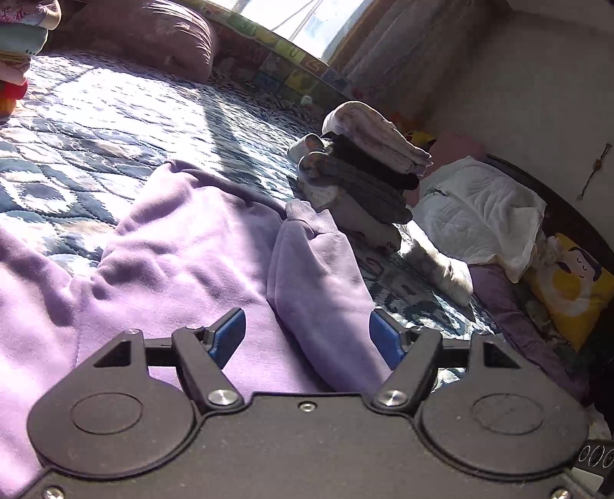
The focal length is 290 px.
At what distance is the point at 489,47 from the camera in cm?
139.7

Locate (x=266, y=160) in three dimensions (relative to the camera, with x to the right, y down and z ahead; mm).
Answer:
(-89, -187, 590)

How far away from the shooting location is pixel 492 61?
1.380 m

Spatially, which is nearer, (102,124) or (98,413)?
(98,413)

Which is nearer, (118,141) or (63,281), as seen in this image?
(63,281)

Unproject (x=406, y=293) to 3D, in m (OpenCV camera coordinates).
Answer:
(0.164, 0.077, 0.458)

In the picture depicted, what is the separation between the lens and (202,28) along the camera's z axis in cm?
94.1

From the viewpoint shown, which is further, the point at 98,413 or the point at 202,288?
the point at 202,288

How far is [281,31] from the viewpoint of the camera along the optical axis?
1.320m

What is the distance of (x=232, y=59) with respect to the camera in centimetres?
137.5

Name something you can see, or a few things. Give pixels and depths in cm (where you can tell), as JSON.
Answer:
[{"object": "purple pillow", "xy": [153, 34], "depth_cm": 74.3}, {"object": "yellow cartoon cushion", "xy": [571, 284]}, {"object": "lilac sweatshirt", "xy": [184, 245], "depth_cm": 22.8}]

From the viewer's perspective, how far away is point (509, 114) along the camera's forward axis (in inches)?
49.18

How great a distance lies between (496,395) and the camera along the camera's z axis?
0.048 meters

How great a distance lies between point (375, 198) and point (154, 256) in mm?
424

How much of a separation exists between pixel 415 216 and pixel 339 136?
0.708 meters

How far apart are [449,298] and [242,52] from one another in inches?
64.07

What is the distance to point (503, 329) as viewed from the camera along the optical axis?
0.667 meters

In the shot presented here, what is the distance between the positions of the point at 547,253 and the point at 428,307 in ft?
2.231
